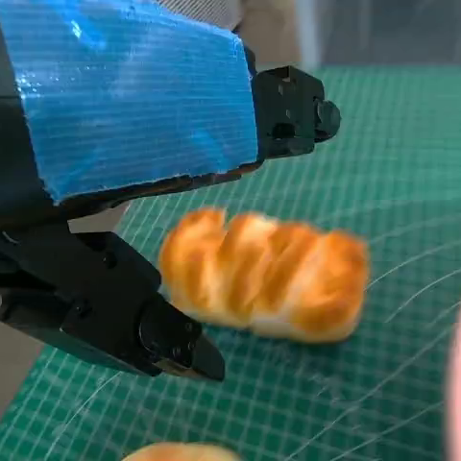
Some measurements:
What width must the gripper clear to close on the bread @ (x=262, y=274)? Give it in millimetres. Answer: About 59 millimetres across.
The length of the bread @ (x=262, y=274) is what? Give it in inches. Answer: Roughly 4.1 inches at its longest.
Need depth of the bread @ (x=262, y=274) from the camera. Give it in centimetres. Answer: 17.9 centimetres, roughly.
